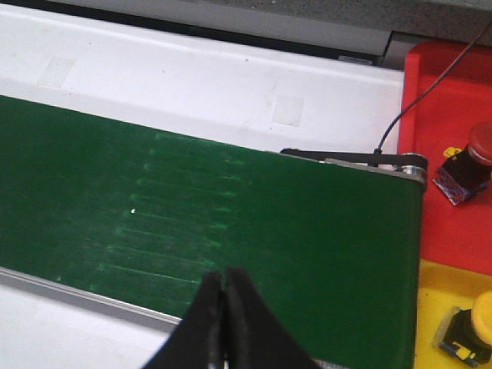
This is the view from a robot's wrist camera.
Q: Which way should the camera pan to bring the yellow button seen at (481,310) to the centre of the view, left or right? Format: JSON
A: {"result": "right"}
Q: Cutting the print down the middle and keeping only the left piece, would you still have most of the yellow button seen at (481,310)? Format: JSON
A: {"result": "no"}
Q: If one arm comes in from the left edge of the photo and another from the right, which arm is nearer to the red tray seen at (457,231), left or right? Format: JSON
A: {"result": "right"}
